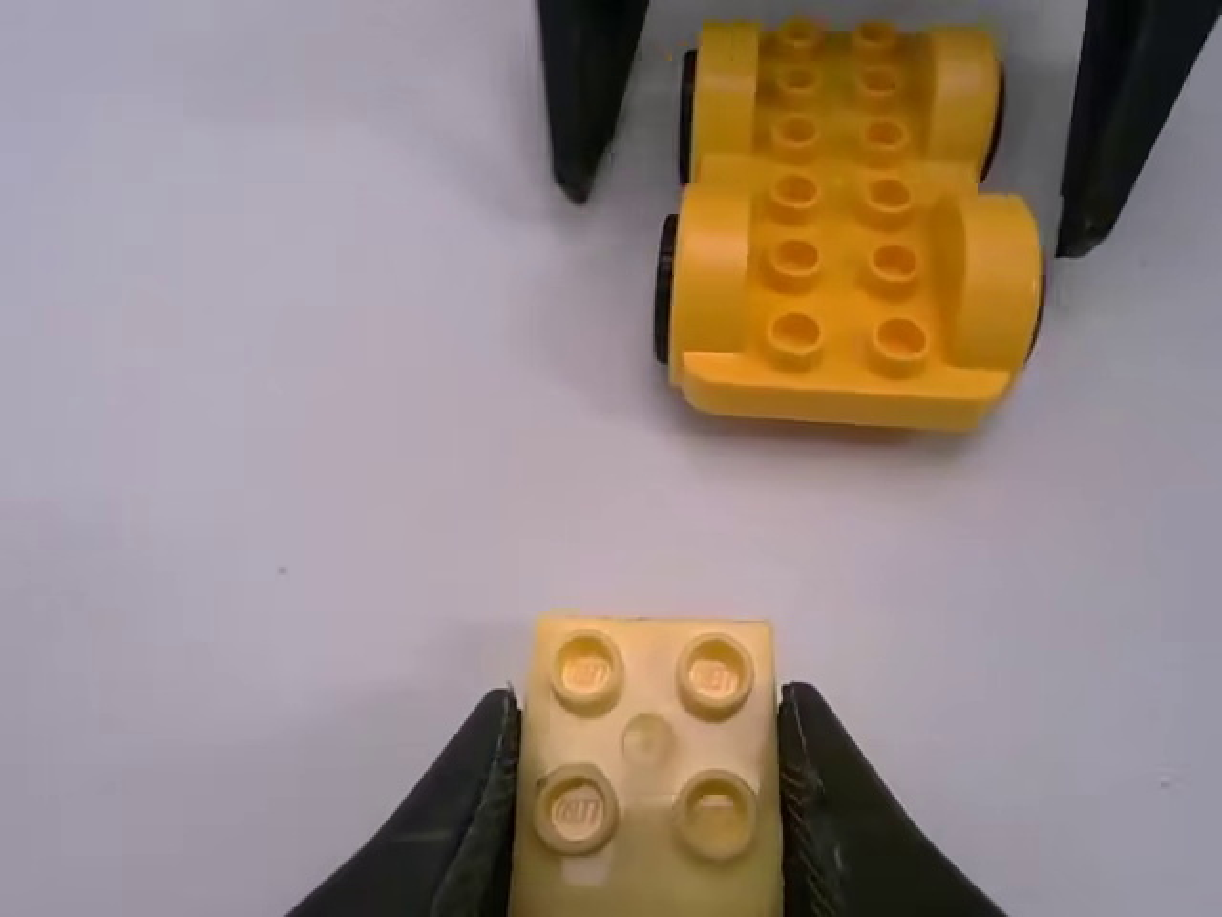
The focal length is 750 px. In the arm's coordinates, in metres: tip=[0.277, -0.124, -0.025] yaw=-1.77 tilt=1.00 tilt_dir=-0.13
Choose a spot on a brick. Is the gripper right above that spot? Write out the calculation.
Brick: at (650, 767)
Going straight down, the gripper lands at: (644, 759)
Offset right in the picture ≈ 0.003 m
Offset up in the picture ≈ -0.005 m
Picture right, in the arm's axes = (cos(yaw), sin(yaw)) = (cos(-1.77), sin(-1.77)) = (-0.198, -0.980)
Picture up, in the arm's axes = (-sin(yaw), cos(yaw)) = (0.980, -0.198)
Move = offset right × picture right + offset up × picture up = 0.003 × (-0.198, -0.980) + (-0.005) × (0.980, -0.198) = (-0.005, -0.002) m
Goal = tip + move = (0.277, -0.124) + (-0.005, -0.002) = (0.272, -0.126) m
Distance to move = √((-0.005)² + (-0.002)²) = 0.005 m
Lined up (within 0.02 m)? 0.005 < 0.02, so yes
